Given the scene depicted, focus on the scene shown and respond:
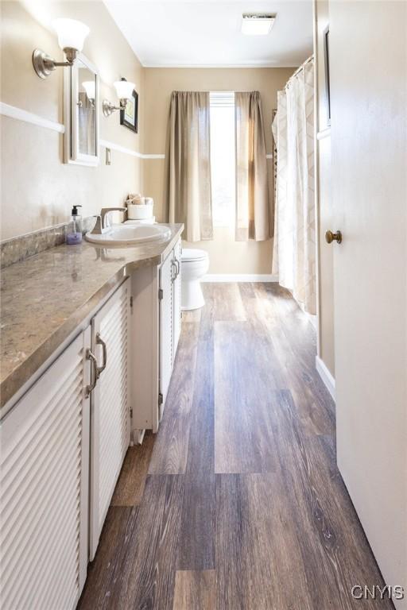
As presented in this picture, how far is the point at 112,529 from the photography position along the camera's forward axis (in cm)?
132

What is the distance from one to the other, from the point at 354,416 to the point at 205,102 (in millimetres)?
3992

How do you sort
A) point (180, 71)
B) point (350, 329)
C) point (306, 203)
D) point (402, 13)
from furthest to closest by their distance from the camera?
point (180, 71), point (306, 203), point (350, 329), point (402, 13)

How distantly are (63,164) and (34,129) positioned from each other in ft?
1.06

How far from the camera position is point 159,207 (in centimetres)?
460

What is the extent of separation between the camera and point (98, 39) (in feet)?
8.75

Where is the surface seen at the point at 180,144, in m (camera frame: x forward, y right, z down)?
(4.42, -0.25, -1.74)

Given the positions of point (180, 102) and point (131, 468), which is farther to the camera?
point (180, 102)

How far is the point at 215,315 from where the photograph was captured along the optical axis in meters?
3.63

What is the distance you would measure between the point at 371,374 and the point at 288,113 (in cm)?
310

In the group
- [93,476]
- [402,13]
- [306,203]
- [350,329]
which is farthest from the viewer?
[306,203]

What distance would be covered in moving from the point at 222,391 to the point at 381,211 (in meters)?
1.45

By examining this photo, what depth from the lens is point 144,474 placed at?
1.59 m

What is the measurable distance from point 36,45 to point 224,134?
10.4 ft

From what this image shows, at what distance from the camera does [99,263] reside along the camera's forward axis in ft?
4.77

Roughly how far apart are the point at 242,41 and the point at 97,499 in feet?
12.9

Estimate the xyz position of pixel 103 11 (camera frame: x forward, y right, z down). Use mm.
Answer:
(2787, -682, -2009)

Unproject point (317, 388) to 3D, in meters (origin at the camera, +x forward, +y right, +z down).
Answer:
(2.27, 0.63, 0.47)

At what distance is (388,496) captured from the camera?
3.51 feet

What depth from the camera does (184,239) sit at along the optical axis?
15.3ft

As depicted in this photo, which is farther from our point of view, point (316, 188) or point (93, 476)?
point (316, 188)

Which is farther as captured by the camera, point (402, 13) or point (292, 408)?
point (292, 408)

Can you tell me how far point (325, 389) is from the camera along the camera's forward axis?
88.5 inches
